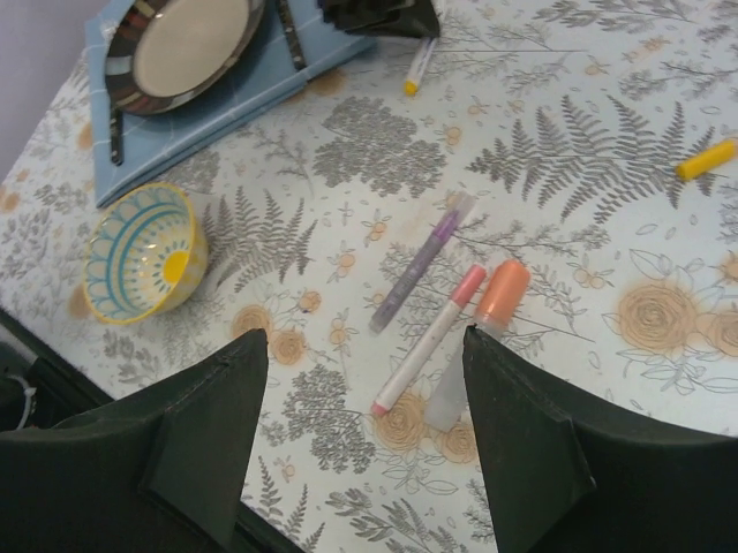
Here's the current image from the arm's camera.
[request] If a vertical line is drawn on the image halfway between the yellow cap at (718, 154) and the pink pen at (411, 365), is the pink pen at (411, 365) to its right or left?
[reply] left
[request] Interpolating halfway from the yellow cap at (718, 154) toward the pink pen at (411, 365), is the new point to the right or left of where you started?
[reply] left
